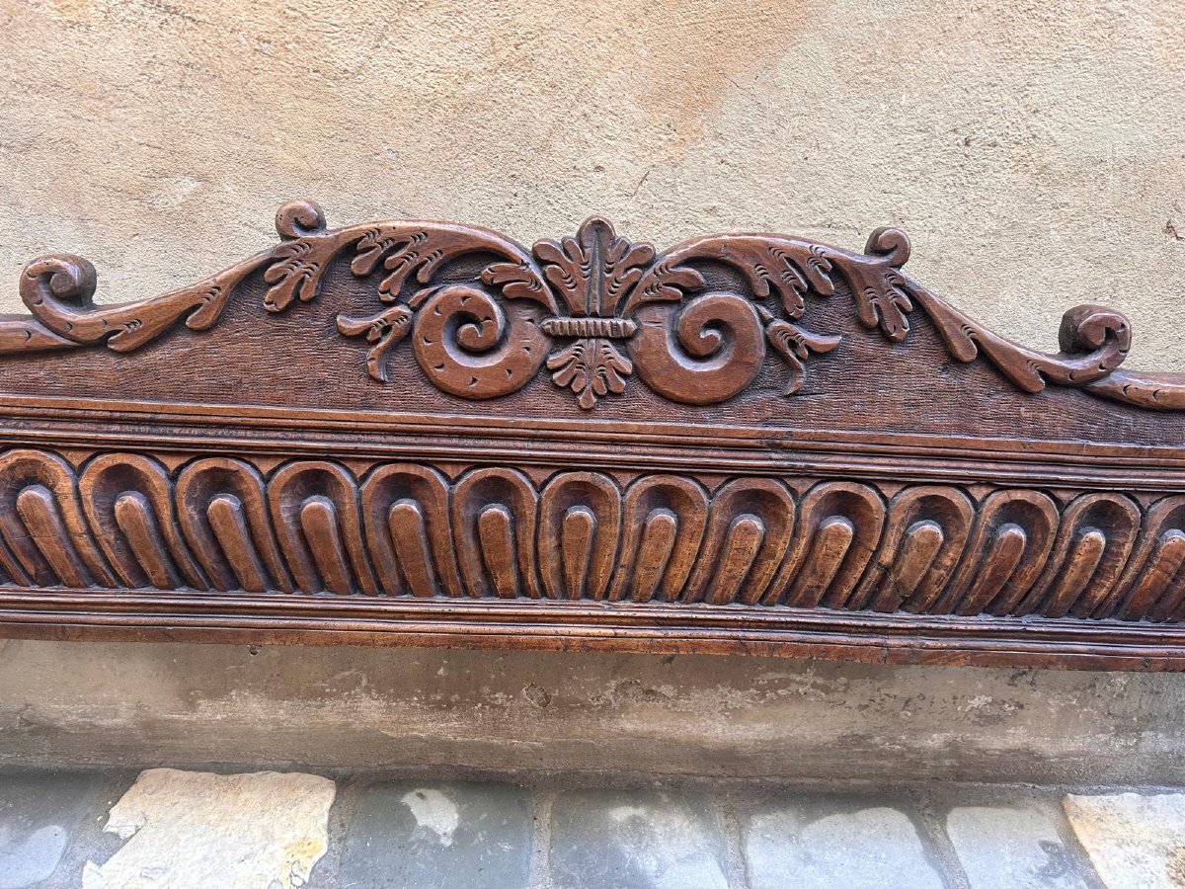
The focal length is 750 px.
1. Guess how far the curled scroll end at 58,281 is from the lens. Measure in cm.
53cm.
